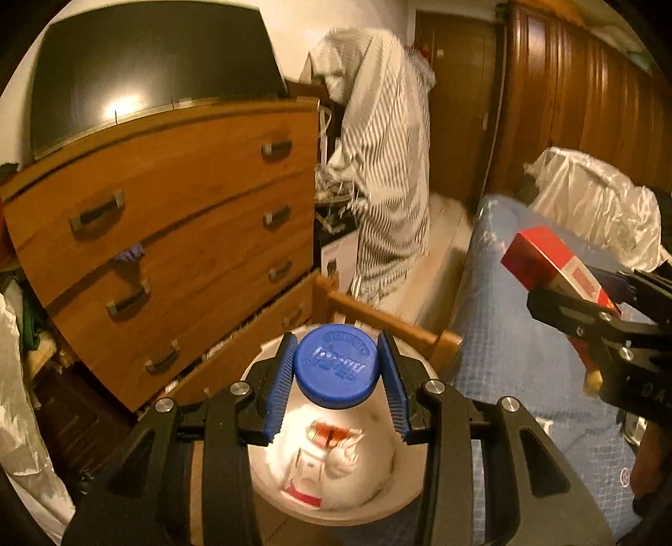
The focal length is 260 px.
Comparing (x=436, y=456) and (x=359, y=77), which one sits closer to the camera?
(x=436, y=456)

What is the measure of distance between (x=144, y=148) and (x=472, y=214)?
2316mm

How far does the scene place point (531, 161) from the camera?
4.520 ft

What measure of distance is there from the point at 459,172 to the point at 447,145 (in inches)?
11.18

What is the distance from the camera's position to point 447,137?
200.6 cm

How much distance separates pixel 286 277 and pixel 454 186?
2.126m

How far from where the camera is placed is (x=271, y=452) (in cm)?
29.2

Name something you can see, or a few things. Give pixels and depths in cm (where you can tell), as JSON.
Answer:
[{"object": "blue bottle cap", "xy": [334, 371], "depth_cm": 9.7}, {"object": "striped cloth", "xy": [378, 167], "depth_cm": 105.6}, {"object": "blue checked bed", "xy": [512, 336], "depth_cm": 35.6}, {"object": "white bin", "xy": [403, 499]}, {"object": "dark TV", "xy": [138, 71]}]

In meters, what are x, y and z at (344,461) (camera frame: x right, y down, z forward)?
(0.009, 0.267, 0.308)

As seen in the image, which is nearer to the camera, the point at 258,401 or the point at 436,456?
the point at 436,456

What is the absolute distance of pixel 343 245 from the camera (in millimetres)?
947

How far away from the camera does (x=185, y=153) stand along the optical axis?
13.65 inches

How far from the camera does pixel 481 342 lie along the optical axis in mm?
346

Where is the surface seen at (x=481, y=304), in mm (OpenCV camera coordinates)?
(262, 47, 422)

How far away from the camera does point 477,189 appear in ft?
6.945

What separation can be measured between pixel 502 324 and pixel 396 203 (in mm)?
853

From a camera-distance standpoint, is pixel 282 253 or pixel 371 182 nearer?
pixel 282 253

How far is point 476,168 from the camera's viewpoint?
202.1cm
